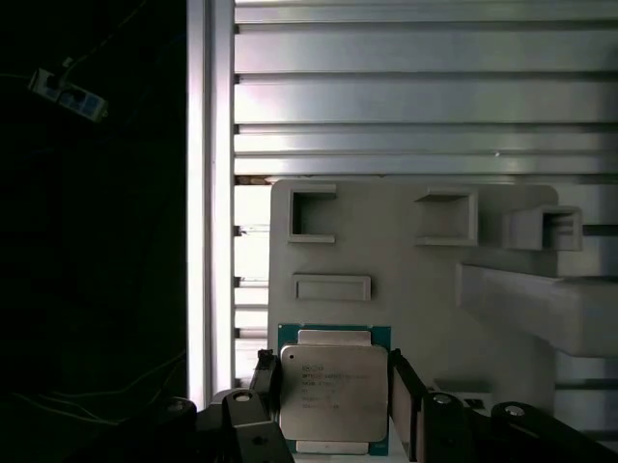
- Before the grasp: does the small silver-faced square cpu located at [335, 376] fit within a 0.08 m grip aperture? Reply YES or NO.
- YES
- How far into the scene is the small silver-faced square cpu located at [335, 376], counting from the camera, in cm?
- 14.5 cm
